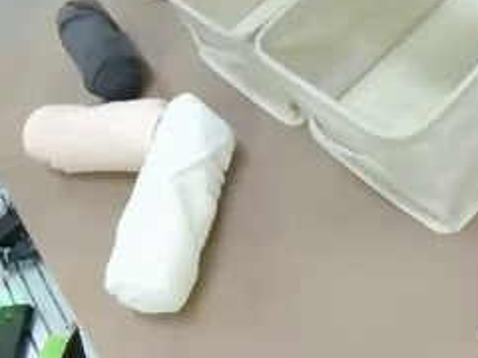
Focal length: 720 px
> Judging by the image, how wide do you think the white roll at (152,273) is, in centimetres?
8.4cm.
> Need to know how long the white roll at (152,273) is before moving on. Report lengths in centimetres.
22.3cm.
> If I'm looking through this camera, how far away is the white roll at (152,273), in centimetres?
65.1cm.
